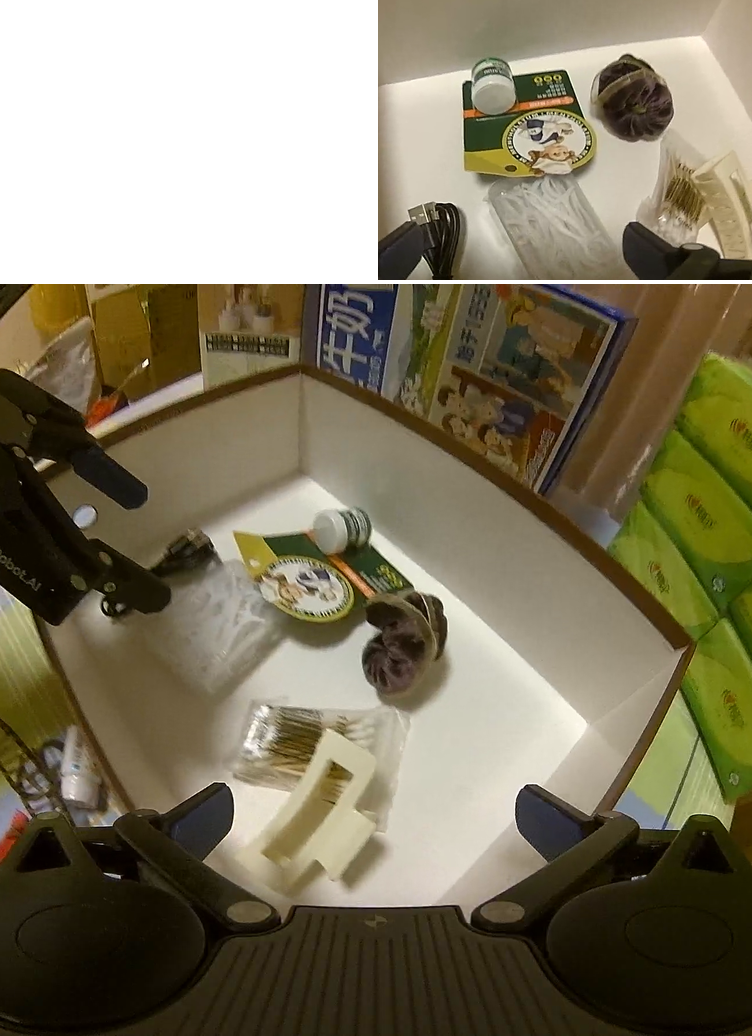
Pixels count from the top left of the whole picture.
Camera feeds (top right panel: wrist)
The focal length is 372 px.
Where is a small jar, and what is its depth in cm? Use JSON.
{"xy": [492, 85], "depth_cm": 26.1}
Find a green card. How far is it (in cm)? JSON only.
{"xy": [526, 140], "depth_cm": 25.7}
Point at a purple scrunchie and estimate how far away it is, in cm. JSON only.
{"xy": [636, 105], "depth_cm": 25.8}
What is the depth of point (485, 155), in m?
0.243
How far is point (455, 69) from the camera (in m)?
0.307
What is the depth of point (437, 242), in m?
0.222
